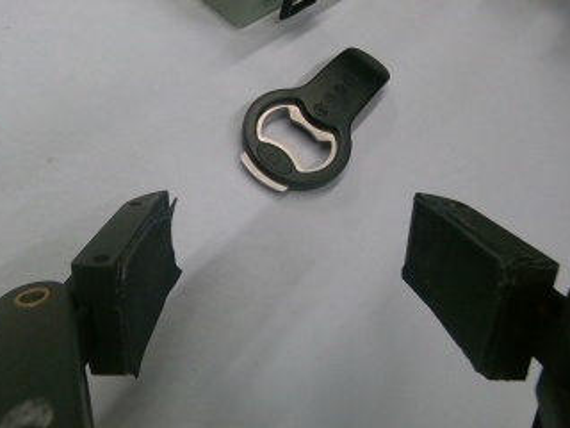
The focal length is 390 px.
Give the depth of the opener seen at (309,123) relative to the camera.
roughly 17.0 centimeters
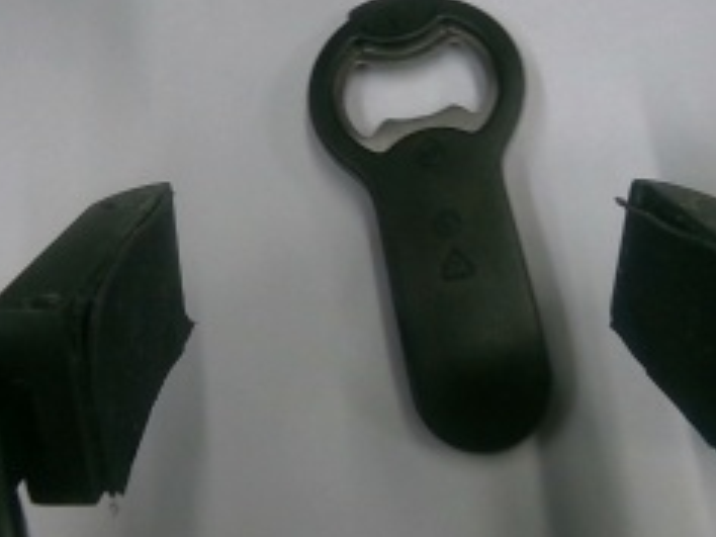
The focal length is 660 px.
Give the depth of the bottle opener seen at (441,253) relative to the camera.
roughly 12.9 centimeters
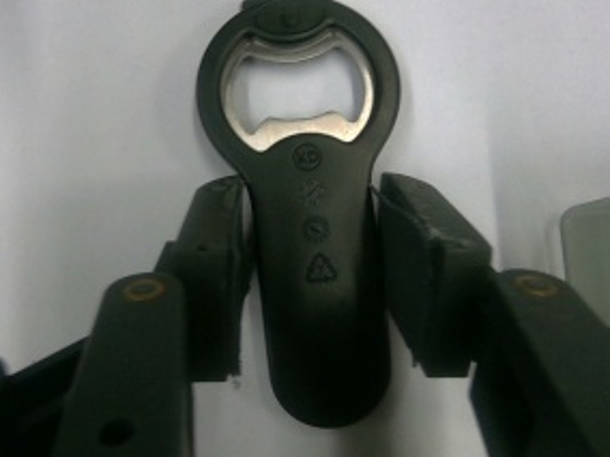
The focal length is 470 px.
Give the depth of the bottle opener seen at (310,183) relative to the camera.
roughly 9.2 centimeters
